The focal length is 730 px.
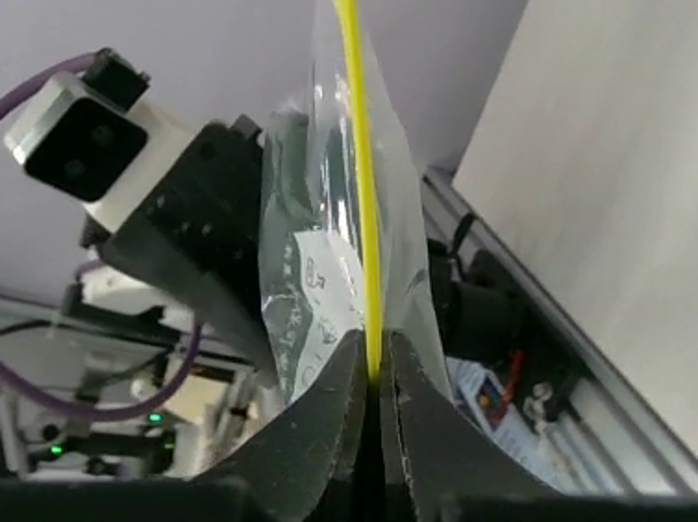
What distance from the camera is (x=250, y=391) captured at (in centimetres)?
140.8

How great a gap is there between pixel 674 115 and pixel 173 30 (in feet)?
1.630

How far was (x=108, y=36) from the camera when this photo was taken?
28.82 inches

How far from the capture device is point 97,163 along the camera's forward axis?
31.3 cm

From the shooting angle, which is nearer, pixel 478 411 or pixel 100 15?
pixel 478 411

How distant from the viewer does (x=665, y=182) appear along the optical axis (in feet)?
1.550

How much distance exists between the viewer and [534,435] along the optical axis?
0.543 metres

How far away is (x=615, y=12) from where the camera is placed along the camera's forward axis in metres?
0.571

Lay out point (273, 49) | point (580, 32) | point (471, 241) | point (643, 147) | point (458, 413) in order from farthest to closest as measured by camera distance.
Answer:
1. point (273, 49)
2. point (471, 241)
3. point (580, 32)
4. point (643, 147)
5. point (458, 413)

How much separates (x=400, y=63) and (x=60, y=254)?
1.414 feet

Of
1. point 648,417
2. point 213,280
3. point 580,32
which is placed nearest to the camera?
point 213,280

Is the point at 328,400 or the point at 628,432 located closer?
the point at 328,400

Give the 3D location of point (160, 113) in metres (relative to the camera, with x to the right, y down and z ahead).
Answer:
(-0.082, -0.065, 0.321)

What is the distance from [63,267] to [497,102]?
0.506 meters

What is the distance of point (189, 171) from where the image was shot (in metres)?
0.294

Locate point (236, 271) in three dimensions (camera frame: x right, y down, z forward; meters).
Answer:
(-0.044, 0.004, 0.290)

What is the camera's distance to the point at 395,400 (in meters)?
0.103

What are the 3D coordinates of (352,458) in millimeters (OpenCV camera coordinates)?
(1, 23, 85)

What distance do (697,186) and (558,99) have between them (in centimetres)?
20.7

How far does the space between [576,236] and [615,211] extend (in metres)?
0.044

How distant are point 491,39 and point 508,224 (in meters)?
0.262

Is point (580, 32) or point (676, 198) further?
point (580, 32)

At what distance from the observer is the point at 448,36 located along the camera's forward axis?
2.604ft
